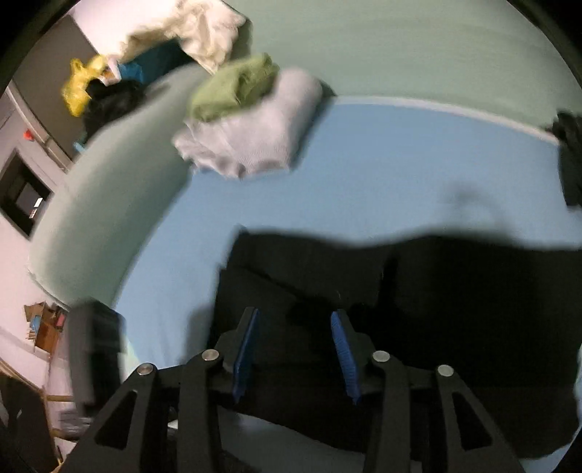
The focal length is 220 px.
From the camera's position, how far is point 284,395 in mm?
165

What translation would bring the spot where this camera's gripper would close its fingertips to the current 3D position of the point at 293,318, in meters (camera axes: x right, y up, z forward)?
(0.001, -0.023, 0.062)

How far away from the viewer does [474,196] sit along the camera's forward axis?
0.630ft

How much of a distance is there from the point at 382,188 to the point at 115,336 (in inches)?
13.27

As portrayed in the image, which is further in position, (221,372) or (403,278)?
(403,278)

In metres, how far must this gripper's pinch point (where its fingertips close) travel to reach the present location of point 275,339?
0.073

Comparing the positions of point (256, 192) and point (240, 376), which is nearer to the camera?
point (240, 376)

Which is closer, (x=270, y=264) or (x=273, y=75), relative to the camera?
(x=270, y=264)

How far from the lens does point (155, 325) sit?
281mm

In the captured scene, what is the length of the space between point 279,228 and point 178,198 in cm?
30.4

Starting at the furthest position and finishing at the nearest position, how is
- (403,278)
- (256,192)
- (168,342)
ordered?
1. (256,192)
2. (168,342)
3. (403,278)

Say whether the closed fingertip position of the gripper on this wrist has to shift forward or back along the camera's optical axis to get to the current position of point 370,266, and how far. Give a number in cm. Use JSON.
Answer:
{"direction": "forward", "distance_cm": 5.9}

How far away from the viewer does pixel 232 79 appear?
323 mm

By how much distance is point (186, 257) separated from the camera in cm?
32.8

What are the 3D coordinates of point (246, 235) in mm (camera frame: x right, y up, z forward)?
(-51, 18, 256)

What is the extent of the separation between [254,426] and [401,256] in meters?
0.215

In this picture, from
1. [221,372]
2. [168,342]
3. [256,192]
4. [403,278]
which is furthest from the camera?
[256,192]

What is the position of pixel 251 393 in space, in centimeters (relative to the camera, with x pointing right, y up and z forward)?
(-3.7, -13.2, 17.5)

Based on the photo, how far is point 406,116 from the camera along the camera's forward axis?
1.009 ft

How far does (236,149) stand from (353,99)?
258mm

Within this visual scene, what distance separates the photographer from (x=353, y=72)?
31.3 centimetres

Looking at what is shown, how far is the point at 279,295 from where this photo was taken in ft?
0.668

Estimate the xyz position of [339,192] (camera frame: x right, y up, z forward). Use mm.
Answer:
(62, 75, 274)

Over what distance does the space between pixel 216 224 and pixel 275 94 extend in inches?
10.52

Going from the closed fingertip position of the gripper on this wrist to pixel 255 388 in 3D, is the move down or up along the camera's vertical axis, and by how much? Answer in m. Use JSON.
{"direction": "down", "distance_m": 0.089}

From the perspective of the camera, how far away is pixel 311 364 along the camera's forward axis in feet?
0.559

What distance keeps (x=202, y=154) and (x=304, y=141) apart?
0.634 ft
